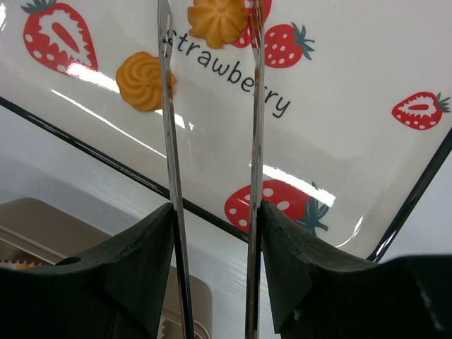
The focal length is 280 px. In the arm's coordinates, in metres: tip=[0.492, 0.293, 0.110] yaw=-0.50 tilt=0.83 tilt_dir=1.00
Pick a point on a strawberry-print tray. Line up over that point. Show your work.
Strawberry-print tray: pixel (358, 70)
Going straight down, the gripper lands at: (214, 191)
Gap right in the image ≈ 0.113 m
Gap up in the image ≈ 0.092 m
Image right, in the arm's axes = (cos(yaw), sin(yaw)) = (cos(-0.50), sin(-0.50)) = (0.878, -0.479)
Image up, in the arm's axes = (-sin(yaw), cos(yaw)) = (0.479, 0.878)
Move = gap right × image right + gap up × image up = 0.113 × (0.878, -0.479) + 0.092 × (0.479, 0.878) = (0.143, 0.027) m
New position = tip + move = (0.492, 0.293) + (0.143, 0.027) = (0.635, 0.320) m
Length of the move = √(0.143² + 0.027²) = 0.146 m
Lined up before moving (within 0.02 m)? 0.146 ≥ 0.02, so no
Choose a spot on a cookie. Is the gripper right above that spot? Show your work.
Cookie: pixel (138, 81)
Going straight down, the gripper lands at: (214, 191)
Gap right in the image ≈ -0.052 m
Gap up in the image ≈ 0.081 m
Image right, in the arm's axes = (cos(yaw), sin(yaw)) = (cos(-0.50), sin(-0.50)) = (0.878, -0.479)
Image up, in the arm's axes = (-sin(yaw), cos(yaw)) = (0.479, 0.878)
Move = gap right × image right + gap up × image up = -0.052 × (0.878, -0.479) + 0.081 × (0.479, 0.878) = (-0.007, 0.096) m
New position = tip + move = (0.492, 0.293) + (-0.007, 0.096) = (0.485, 0.389) m
Length of the move = √((-0.007)² + 0.096²) = 0.096 m
Lined up (within 0.02 m)? 0.096 ≥ 0.02, so no
